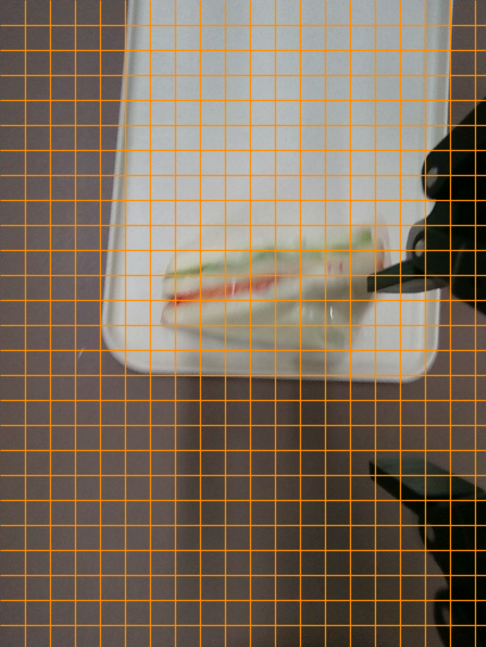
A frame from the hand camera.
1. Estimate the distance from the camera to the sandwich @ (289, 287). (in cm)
Seen from the camera, the sandwich @ (289, 287) lies at a depth of 25.9 centimetres.
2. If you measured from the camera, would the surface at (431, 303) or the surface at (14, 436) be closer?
The nearer to the camera, of the surface at (431, 303) and the surface at (14, 436), is the surface at (14, 436).
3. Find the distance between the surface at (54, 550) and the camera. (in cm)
The distance between the lens and the surface at (54, 550) is 26.5 centimetres.
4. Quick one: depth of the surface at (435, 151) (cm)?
In camera coordinates, the surface at (435, 151) has a depth of 10.3 centimetres.
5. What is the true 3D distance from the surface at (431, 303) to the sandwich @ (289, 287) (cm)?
The distance of the surface at (431, 303) from the sandwich @ (289, 287) is about 15.0 centimetres.
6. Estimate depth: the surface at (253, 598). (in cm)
From the lens, the surface at (253, 598) is about 29.8 centimetres away.
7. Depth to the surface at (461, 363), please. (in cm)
The distance between the lens and the surface at (461, 363) is 34.7 centimetres.
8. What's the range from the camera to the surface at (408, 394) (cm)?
The camera's distance to the surface at (408, 394) comes out to 33.4 centimetres.
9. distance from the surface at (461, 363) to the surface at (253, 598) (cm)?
The estimated distance from the surface at (253, 598) to the surface at (461, 363) is 25.9 centimetres.
